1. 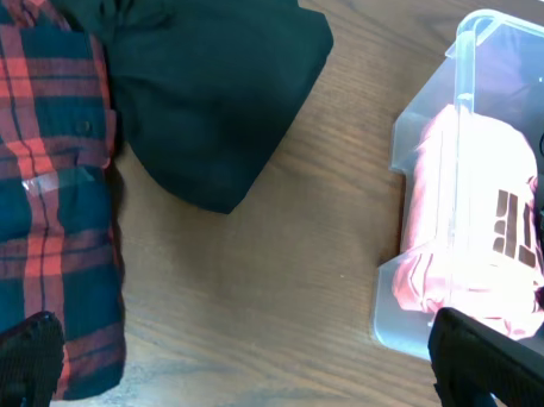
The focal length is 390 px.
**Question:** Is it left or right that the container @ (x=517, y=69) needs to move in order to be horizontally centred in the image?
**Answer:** left

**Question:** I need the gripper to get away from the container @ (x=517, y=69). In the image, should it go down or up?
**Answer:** down

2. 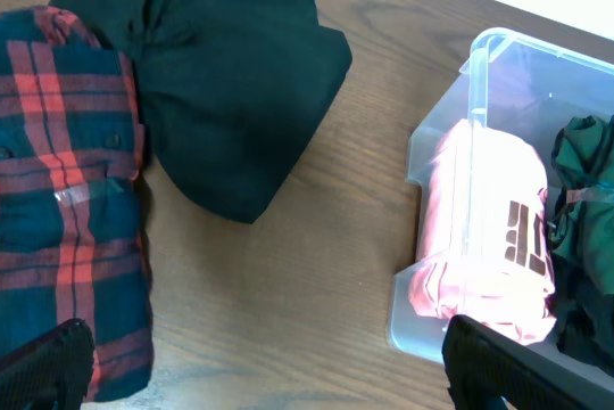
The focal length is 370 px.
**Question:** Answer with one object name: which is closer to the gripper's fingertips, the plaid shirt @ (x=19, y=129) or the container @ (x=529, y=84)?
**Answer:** the plaid shirt

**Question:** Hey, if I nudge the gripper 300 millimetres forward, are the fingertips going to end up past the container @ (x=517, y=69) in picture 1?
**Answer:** yes

